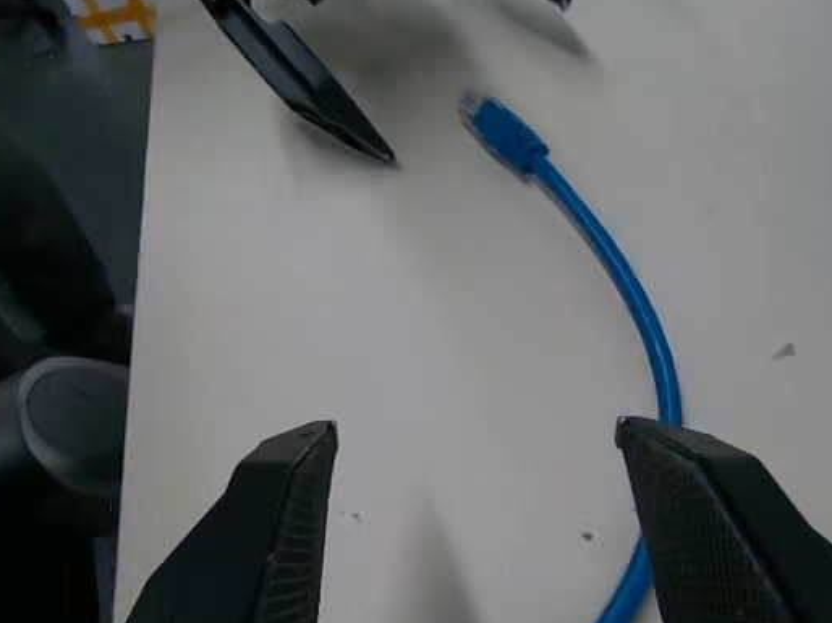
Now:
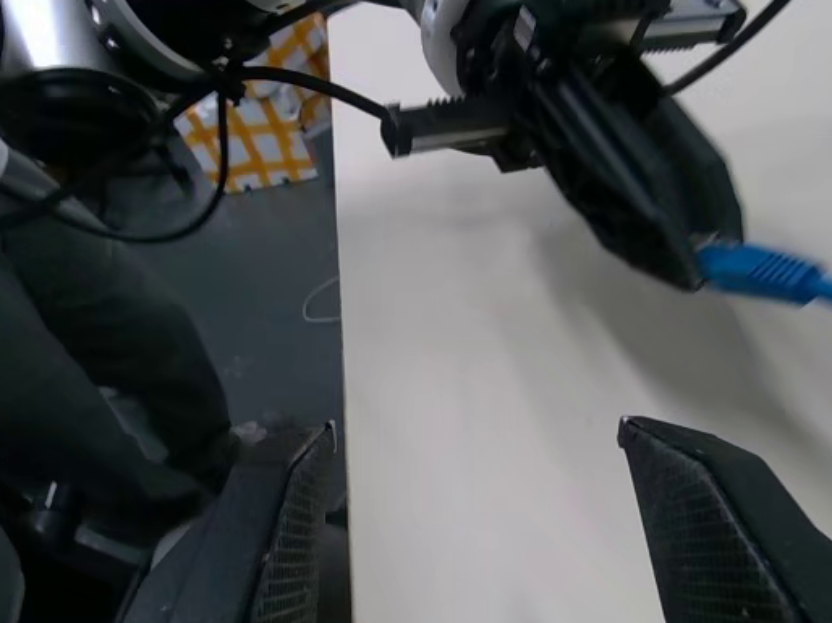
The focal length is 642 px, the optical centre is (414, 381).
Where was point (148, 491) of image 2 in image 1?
[16, 369]
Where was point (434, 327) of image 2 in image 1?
[252, 132]
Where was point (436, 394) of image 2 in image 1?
[245, 204]
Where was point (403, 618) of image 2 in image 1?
[182, 447]
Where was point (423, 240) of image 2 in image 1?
hidden
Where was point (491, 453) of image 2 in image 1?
[299, 266]
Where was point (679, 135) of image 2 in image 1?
out of view
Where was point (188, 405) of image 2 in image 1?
[59, 277]
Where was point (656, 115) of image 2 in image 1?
out of view
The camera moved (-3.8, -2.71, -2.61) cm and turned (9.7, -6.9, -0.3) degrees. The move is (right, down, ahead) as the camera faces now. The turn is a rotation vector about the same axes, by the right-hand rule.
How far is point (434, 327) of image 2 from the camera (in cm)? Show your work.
Match in image 1: (252, 132)
Lens distortion: small
Corrected for the turn = (252, 132) rotated by (-9.7, 6.9, 0.3) degrees = (339, 254)
Shift in x = 339 - 434 = -95 px
Pixels from centre = 339 - 414 = -75 px
Depth = (focal length * move right - pixels from centre * move ahead) / shift = (642 * (-3.8) - (-75) * (-2.61)) / (-95) = (-2439.6 - 195.75) / (-95) = -2635.35 / (-95) = 27.7 cm
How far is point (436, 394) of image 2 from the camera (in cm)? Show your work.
Match in image 1: (245, 204)
Lens distortion: small
Corrected for the turn = (245, 204) rotated by (-9.7, 6.9, 0.3) degrees = (330, 319)
Shift in x = 330 - 436 = -106 px
Pixels from centre = 330 - 414 = -84 px
Depth = (focal length * move right - pixels from centre * move ahead) / shift = (642 * (-3.8) - (-84) * (-2.61)) / (-106) = (-2439.6 - 219.24) / (-106) = -2658.84 / (-106) = 25.1 cm
